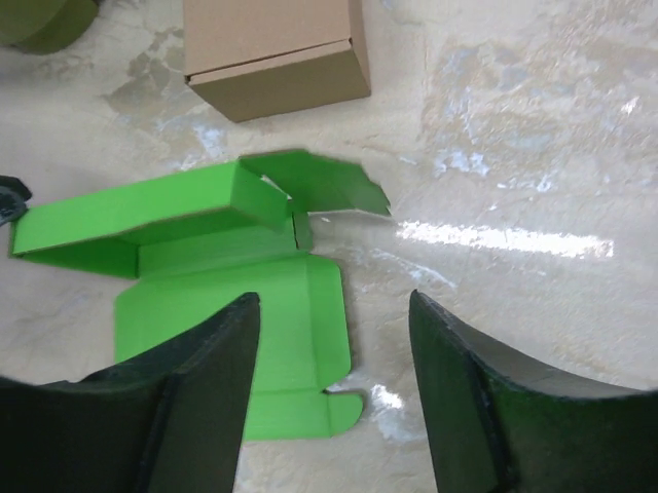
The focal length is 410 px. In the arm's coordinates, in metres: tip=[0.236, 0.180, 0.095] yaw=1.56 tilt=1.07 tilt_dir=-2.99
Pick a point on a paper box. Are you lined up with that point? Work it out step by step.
Paper box: at (207, 235)
Where the gripper would land if lowered vertically: (376, 307)
Offset right in the image ≈ -0.107 m
Offset up in the image ≈ 0.046 m
Image right, in the arm's axes = (cos(yaw), sin(yaw)) = (cos(1.56), sin(1.56)) = (0.011, 1.000)
Image up, in the arm's axes = (-sin(yaw), cos(yaw)) = (-1.000, 0.011)
Move = offset right * image right + offset up * image up = -0.107 * (0.011, 1.000) + 0.046 * (-1.000, 0.011) = (-0.047, -0.106) m
Goal = tip + move = (0.236, 0.180) + (-0.047, -0.106) = (0.189, 0.074) m
Distance to move = sqrt((-0.047)^2 + (-0.106)^2) = 0.116 m
Lined up (within 0.02 m)? 0.116 >= 0.02, so no
